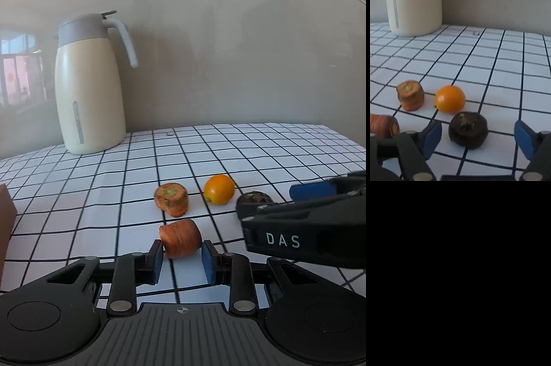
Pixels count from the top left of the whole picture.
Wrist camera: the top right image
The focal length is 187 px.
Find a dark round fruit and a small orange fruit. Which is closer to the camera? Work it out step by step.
Dark round fruit: pixel (468, 130), depth ~ 16.6 cm
Small orange fruit: pixel (450, 98), depth ~ 19.7 cm
Compare the depths: 16.6 < 19.7
Closer: dark round fruit
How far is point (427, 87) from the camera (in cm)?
25.2
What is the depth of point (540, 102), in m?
0.233
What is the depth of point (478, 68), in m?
0.296
